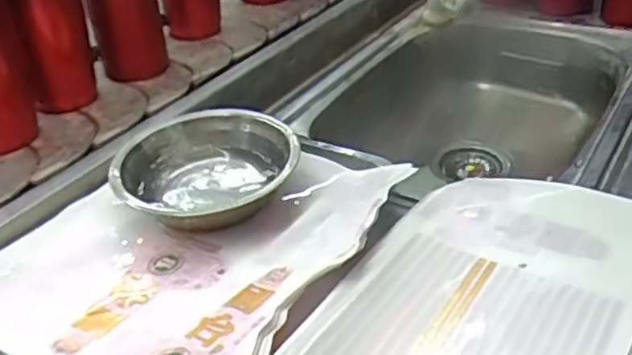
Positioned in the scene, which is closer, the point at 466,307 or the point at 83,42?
the point at 466,307

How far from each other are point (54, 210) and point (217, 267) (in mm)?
195

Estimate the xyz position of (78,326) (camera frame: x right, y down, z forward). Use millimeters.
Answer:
(-175, 110, 476)

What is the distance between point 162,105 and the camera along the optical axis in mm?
758

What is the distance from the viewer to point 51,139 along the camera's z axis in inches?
27.90

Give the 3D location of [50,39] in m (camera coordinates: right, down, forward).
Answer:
(-0.297, -0.154, 0.720)

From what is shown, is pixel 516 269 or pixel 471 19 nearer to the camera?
pixel 516 269

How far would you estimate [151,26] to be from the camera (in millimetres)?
810

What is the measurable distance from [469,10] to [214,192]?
0.62 m

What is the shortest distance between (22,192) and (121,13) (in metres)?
0.28

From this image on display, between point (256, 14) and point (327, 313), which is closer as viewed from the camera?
point (327, 313)

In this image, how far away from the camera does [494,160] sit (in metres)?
0.80

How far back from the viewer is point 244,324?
1.450 ft

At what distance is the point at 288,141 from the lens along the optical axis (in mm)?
604

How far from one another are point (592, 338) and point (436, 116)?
449mm

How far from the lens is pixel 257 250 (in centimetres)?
53.1

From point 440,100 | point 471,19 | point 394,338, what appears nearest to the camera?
point 394,338

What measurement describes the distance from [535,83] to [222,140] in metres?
0.53

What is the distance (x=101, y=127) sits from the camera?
0.72 m

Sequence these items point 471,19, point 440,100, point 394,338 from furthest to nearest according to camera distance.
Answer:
point 471,19 > point 440,100 > point 394,338

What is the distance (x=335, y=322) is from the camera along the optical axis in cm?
44.8

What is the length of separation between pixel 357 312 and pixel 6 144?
454mm

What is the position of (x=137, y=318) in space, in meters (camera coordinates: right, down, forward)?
(-0.132, 0.105, 0.478)
